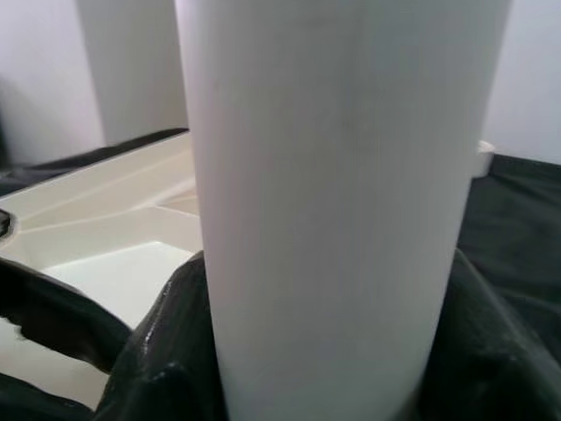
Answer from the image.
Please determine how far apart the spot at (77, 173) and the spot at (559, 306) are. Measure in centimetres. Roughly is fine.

About 38 centimetres.

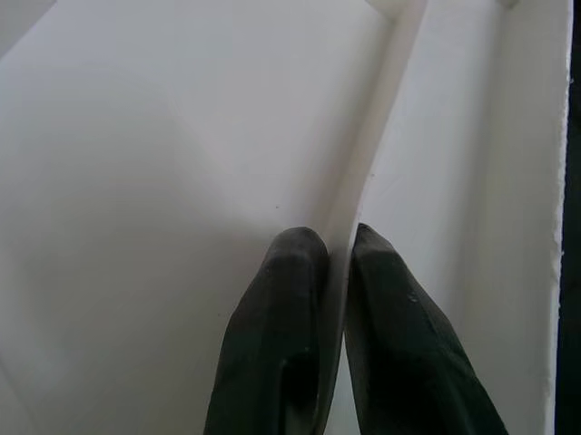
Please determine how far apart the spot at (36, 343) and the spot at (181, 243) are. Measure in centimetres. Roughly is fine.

About 5 centimetres.

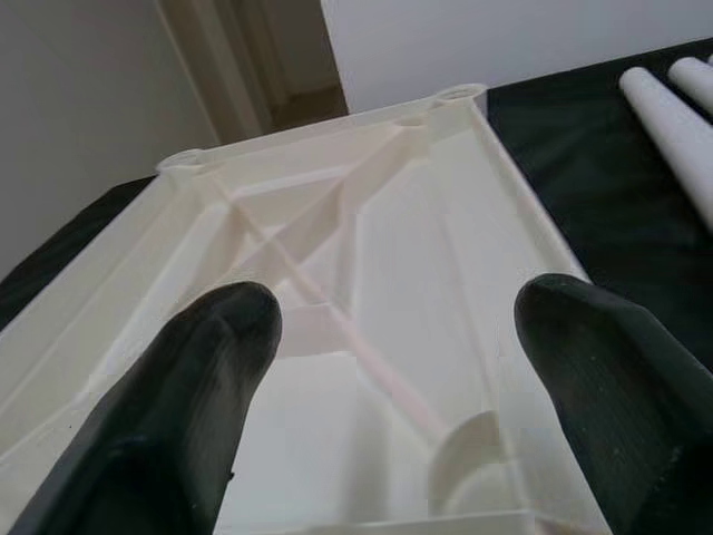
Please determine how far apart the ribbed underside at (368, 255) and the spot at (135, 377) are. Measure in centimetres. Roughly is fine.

About 21 centimetres.

